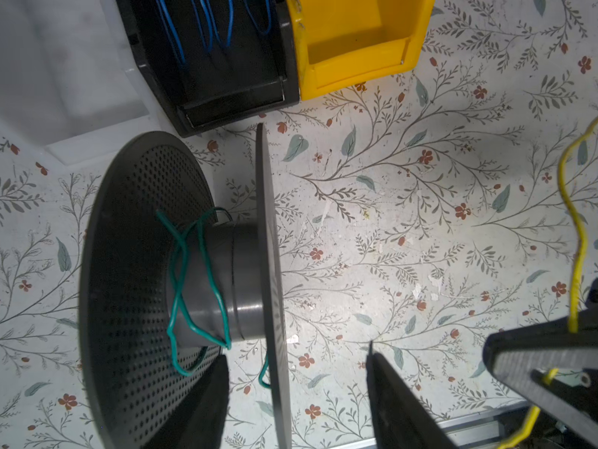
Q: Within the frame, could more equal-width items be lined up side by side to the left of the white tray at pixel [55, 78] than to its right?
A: no
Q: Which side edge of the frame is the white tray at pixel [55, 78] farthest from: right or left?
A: right
